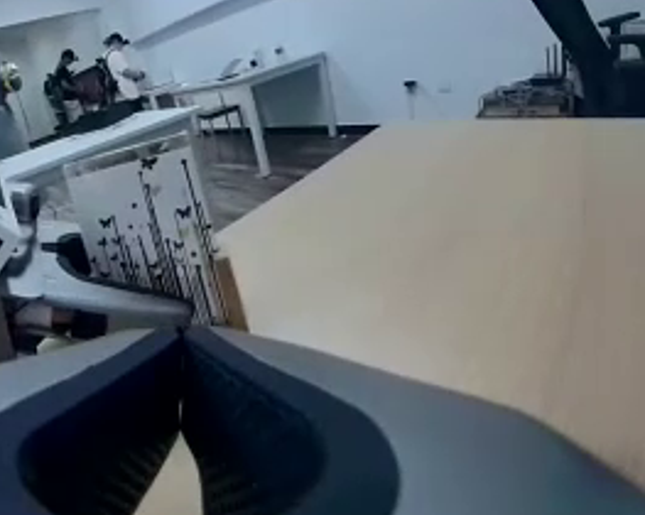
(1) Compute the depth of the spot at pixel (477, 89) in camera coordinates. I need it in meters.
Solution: 2.434
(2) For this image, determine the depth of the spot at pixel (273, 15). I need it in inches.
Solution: 110.8
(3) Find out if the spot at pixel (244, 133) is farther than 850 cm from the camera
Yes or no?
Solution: no
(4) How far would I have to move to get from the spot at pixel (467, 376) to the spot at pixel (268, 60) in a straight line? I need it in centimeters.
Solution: 350.0
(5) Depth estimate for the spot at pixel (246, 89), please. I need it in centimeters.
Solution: 233.6
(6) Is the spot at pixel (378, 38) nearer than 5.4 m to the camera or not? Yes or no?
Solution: yes
